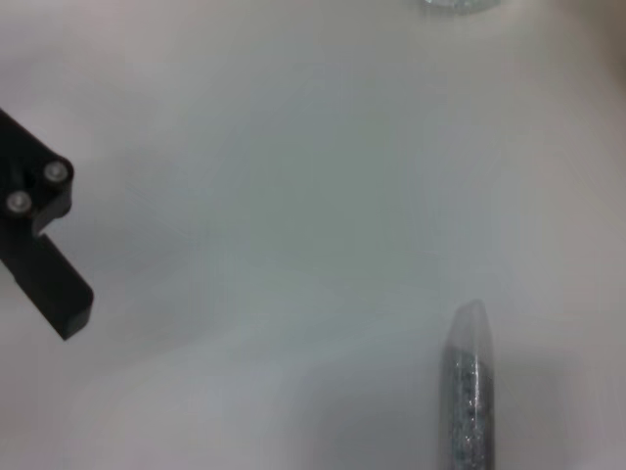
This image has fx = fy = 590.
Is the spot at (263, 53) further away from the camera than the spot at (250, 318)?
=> Yes.
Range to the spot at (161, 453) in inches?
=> The camera is 8 inches from the spot at (161, 453).
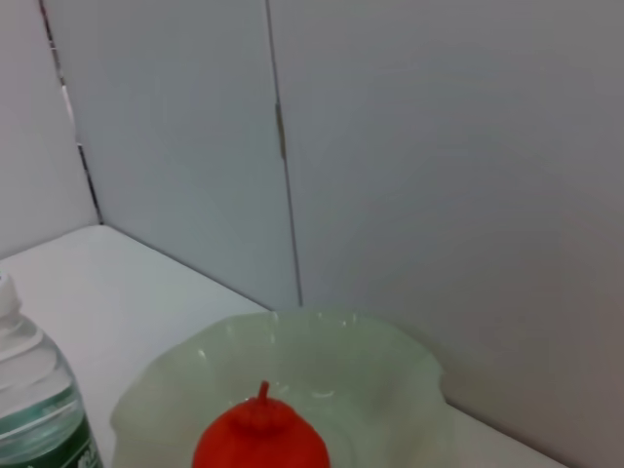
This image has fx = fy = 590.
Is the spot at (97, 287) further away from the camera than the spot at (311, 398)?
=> Yes.
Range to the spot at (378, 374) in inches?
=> The camera is 17 inches from the spot at (378, 374).
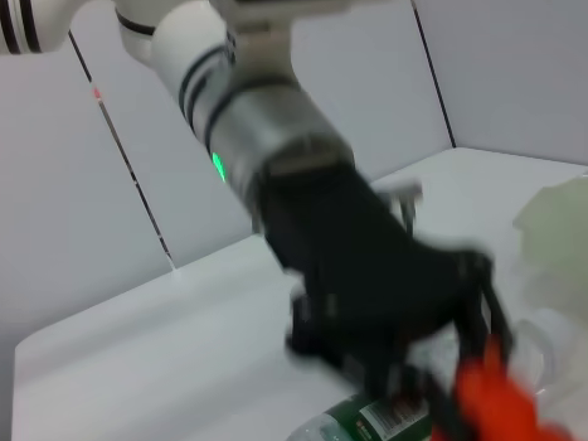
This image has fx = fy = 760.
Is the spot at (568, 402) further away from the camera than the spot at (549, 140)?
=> No.
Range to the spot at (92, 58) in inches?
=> The camera is 34 inches from the spot at (92, 58).
